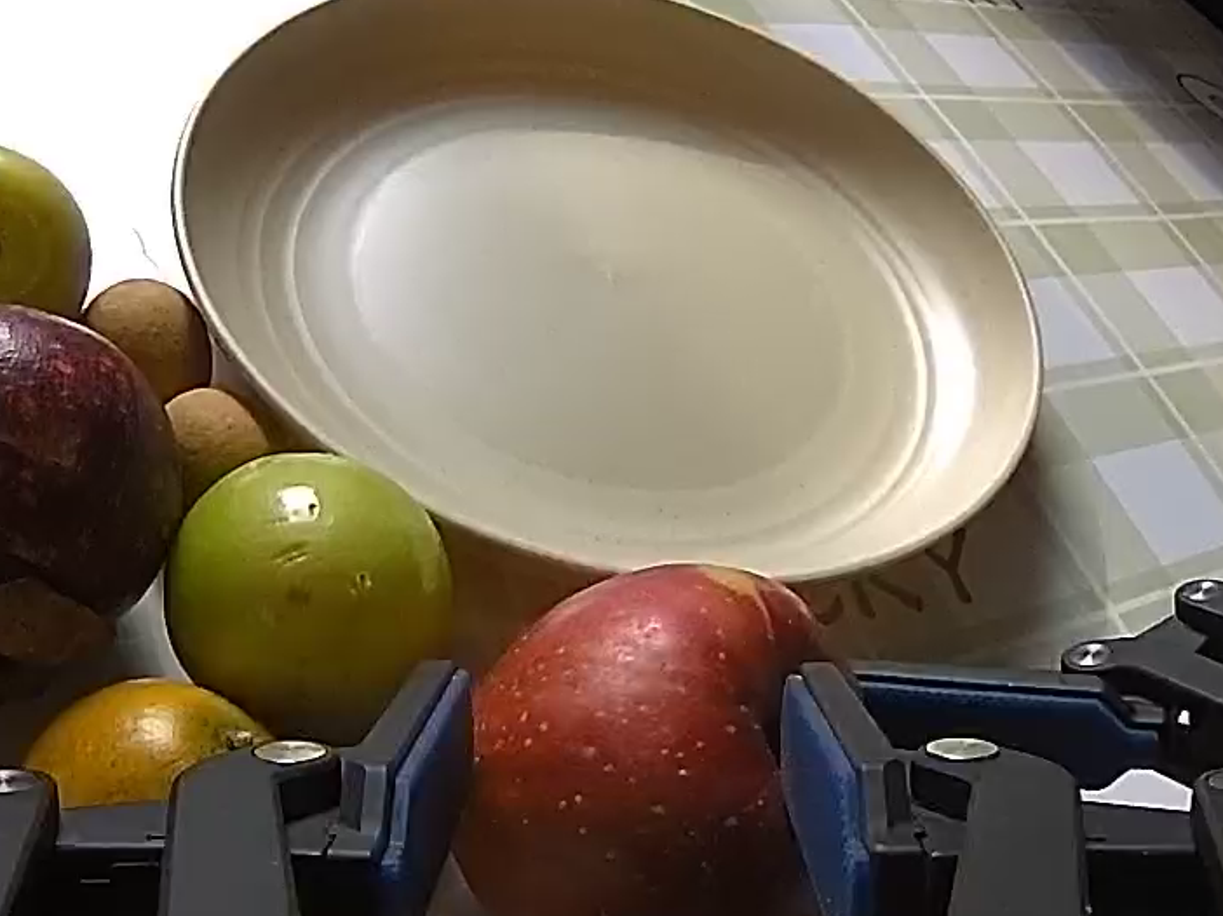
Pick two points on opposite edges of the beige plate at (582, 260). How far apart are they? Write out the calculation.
Real size ≈ 19.1 cm
Opposite edges: (200, 113), (1022, 448)
Size in pixels = √((1022 - 200)² + (448 - 113)²) = 888 px
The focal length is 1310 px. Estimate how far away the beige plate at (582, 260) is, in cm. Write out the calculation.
Distance from the camera = focal length × real size / size in pixels = 1310 × 19.1 / 888 = 28.2 cm
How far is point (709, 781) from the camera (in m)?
0.148
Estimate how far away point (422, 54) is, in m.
0.325
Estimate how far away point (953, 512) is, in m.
0.248
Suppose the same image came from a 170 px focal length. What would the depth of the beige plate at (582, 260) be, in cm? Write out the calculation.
Distance from the camera = focal length × real size / size in pixels = 170 × 19.1 / 888 = 3.7 cm
